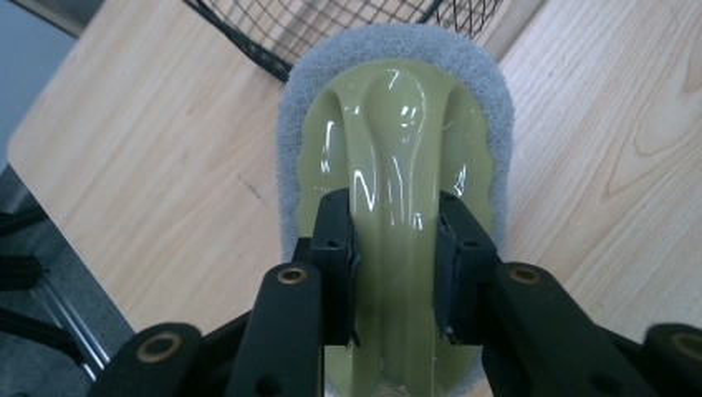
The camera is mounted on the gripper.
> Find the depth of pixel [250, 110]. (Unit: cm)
29.0cm
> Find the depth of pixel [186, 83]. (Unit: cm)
31.8cm
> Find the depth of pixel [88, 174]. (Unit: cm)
33.7cm
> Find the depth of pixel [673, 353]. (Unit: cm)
5.4cm
